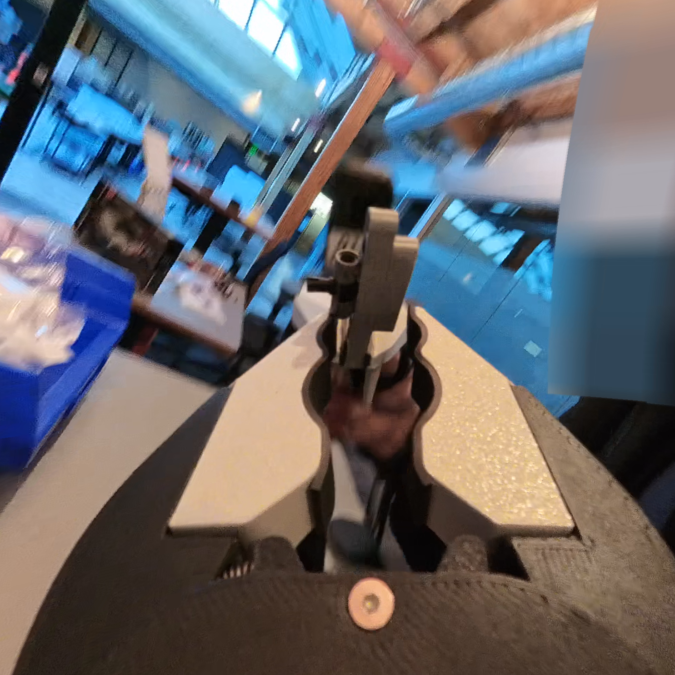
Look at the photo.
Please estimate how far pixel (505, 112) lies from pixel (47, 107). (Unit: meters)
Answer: 4.916 meters.
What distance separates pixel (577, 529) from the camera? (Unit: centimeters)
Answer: 5.7 centimeters.
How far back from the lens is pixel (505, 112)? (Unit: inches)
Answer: 142.9 inches.
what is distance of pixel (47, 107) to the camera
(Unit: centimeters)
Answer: 444.2 centimeters.
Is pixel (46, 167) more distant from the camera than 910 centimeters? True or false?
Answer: False.
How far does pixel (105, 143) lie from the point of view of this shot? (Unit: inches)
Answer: 190.6 inches.
